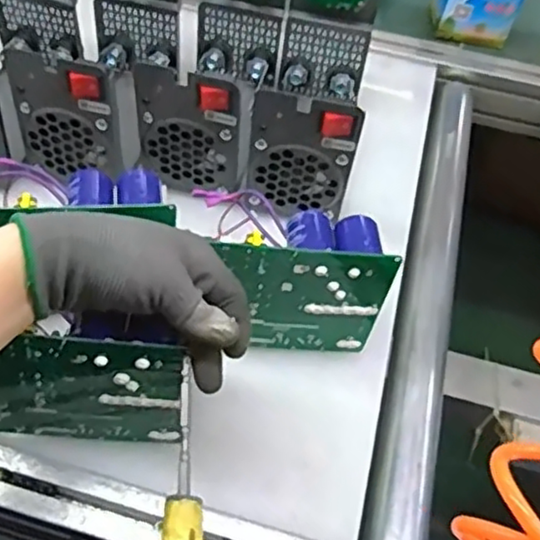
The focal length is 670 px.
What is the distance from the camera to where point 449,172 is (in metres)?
0.742

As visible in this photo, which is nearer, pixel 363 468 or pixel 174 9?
pixel 363 468

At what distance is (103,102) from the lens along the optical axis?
550 mm

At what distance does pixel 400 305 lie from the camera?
0.618 meters

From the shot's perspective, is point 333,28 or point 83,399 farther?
point 333,28

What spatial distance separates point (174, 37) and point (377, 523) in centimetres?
52.4

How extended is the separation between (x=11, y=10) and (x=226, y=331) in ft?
1.637

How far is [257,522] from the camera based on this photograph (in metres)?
0.480

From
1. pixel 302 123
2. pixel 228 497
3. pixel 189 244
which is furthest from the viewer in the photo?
pixel 302 123

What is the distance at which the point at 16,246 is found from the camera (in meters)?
0.360

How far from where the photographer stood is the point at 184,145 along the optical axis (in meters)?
0.597

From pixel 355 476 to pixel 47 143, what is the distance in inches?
15.39

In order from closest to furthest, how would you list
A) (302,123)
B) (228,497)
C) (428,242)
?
(228,497), (302,123), (428,242)

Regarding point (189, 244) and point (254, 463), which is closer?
point (189, 244)

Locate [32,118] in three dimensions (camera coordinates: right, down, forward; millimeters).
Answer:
(-209, -134, 581)

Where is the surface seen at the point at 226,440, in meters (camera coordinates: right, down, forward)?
(-0.033, 0.131, 0.519)

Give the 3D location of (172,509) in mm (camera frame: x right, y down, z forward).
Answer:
(-53, 130, 368)

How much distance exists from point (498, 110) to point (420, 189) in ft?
0.777

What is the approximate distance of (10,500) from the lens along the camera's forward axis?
466 millimetres

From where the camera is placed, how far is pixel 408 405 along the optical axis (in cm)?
55.9

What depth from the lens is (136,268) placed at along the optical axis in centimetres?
36.9

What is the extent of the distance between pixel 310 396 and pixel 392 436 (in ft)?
0.243

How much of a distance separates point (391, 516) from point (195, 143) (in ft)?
1.140
